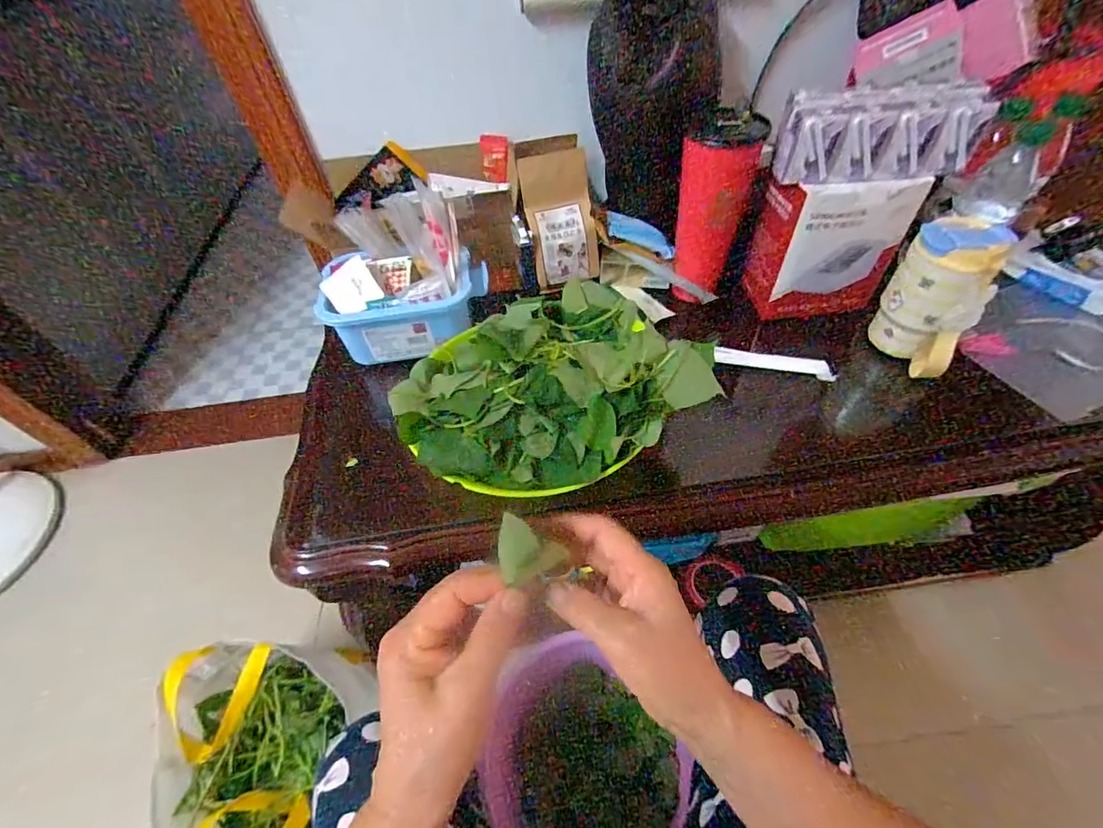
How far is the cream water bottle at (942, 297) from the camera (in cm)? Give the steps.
Edge pixels: (1000, 225), (909, 377)
Real size ≈ 20.6 cm
Apparent size = √((1000 − 909)² + (377 − 225)²) = 177 px
Focal length ≈ 470 px
Distance from the camera = focal length × real size / apparent size = 470 × 20.6 / 177 = 54.7 cm
